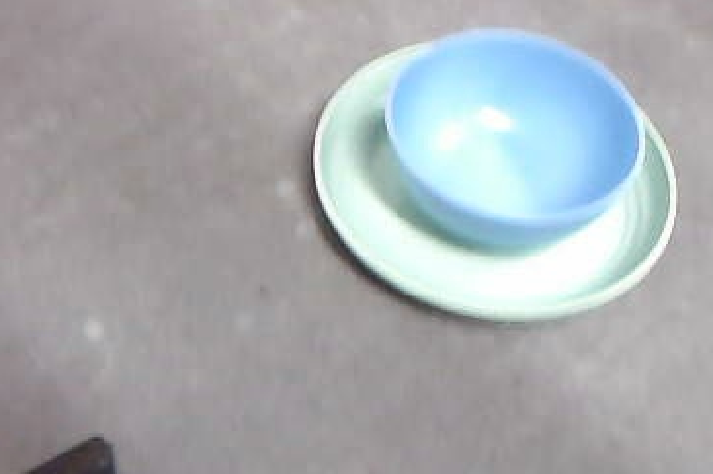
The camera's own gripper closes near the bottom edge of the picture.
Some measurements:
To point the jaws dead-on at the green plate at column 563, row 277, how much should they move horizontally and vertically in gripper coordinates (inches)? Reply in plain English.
The alignment correction needed for the green plate at column 563, row 277 in gripper coordinates is 2.4 inches right and 4.4 inches down.
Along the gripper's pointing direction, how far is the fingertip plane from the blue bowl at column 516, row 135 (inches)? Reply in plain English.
The approach-axis offset between the TCP and the blue bowl at column 516, row 135 is 16.1 inches.
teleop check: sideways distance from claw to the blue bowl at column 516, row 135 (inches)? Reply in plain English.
To line the gripper up with the blue bowl at column 516, row 135, it needs to move 1.6 inches right.
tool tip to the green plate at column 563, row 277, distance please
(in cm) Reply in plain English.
The separation between the fingertips and the green plate at column 563, row 277 measures 35.7 centimeters.
